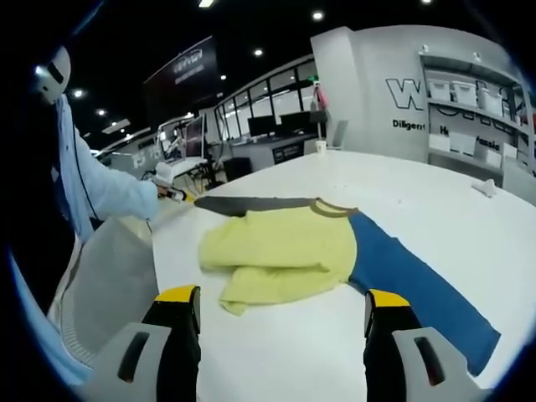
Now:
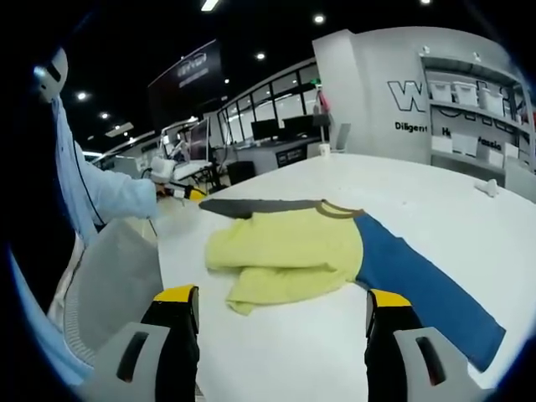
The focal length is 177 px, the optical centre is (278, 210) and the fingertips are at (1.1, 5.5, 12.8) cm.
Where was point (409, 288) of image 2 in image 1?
[404, 289]
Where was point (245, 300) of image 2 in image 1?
[238, 300]
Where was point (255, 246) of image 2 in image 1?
[249, 245]
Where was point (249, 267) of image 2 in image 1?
[243, 267]
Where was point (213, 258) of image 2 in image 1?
[207, 257]
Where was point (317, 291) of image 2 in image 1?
[310, 292]
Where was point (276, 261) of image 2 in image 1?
[271, 261]
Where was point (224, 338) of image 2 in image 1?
[218, 338]
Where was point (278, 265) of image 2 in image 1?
[272, 264]
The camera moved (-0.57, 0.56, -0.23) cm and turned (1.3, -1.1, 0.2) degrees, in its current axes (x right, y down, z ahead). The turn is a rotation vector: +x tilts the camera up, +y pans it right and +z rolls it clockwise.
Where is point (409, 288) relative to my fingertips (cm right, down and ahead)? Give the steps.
Match in image 1: (404, 289)
Lens distortion: too large to triangulate
Depth by eye ≈ 19.3 cm
Right of the camera ≈ 19.7 cm
Down from the camera ≈ 11.8 cm
Offset = (right, down, depth) − fingertips = (19.7, 11.8, 19.3) − (1.1, 5.5, 12.8) = (18.6, 6.3, 6.5) cm
Between the fingers? no
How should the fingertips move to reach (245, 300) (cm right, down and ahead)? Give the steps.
Match in image 1: (238, 300)
Lens distortion: too large to triangulate
Depth by eye ≈ 24.0 cm
Right of the camera ≈ -5.0 cm
Down from the camera ≈ 13.7 cm
Offset = (right, down, depth) − fingertips = (-5.0, 13.7, 24.0) − (1.1, 5.5, 12.8) = (-6.1, 8.2, 11.2) cm
Between the fingers? no
